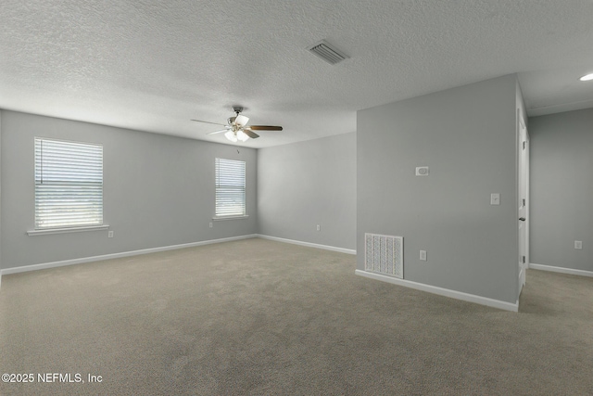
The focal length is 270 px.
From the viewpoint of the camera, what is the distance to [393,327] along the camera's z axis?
8.23ft

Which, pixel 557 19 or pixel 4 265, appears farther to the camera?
pixel 4 265

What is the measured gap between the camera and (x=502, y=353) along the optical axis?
2.09 m

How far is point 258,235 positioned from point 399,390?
625 centimetres

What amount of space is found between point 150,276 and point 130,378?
2444mm

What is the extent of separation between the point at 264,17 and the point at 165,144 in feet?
15.5

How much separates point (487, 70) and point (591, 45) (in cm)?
73

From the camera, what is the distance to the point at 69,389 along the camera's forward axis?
5.70 feet

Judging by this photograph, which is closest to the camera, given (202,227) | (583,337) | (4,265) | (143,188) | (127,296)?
(583,337)

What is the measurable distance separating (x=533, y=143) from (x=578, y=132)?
53cm

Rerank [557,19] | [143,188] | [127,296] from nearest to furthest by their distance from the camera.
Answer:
[557,19] < [127,296] < [143,188]

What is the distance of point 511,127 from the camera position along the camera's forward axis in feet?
9.34

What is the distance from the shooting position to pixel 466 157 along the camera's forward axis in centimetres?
315

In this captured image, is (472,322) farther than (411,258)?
No

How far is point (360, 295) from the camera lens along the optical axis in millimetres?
3318

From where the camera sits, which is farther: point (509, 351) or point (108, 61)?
point (108, 61)

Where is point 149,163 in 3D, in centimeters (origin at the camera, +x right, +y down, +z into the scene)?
(-306, -71, 561)

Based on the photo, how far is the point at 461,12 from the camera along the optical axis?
1883mm

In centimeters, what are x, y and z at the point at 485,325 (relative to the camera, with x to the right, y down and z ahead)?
(180, 121, 256)

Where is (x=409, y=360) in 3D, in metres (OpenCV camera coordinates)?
(0.84, 1.22, 2.02)

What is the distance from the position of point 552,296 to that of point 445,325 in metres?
1.81

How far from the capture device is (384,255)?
12.7 ft

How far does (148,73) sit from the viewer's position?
284 centimetres
